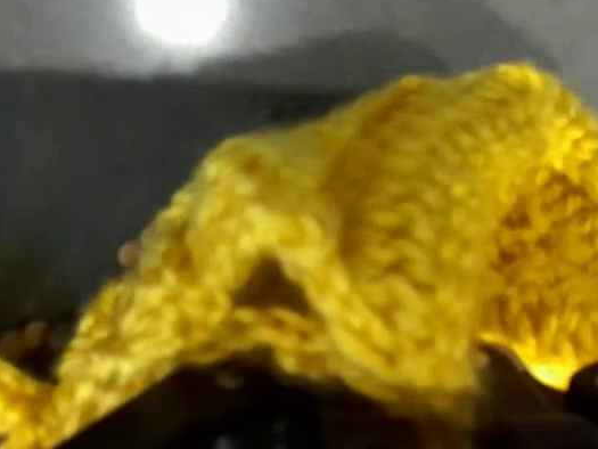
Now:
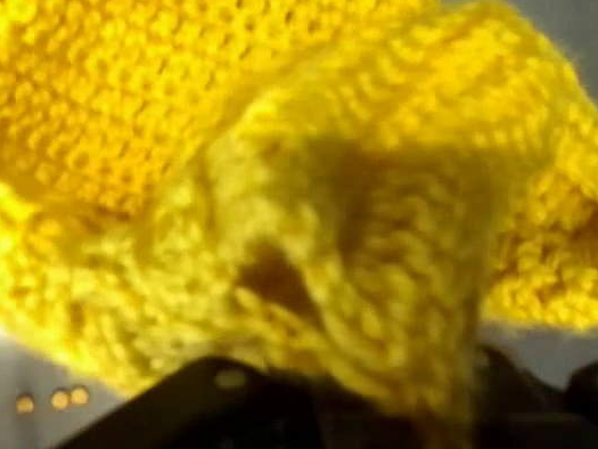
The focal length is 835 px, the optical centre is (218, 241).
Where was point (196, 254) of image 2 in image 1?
moved
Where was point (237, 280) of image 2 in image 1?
moved
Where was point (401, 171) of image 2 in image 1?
moved
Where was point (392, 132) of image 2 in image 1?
moved
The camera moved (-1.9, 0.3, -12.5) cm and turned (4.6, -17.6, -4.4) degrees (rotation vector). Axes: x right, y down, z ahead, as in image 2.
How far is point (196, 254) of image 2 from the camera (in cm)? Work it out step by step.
Same point in image 1: it moved, so can't triangulate
Estimated depth ≈ 12.7 cm
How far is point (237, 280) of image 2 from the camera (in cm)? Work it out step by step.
Same point in image 1: it moved, so can't triangulate
Estimated depth ≈ 12.5 cm
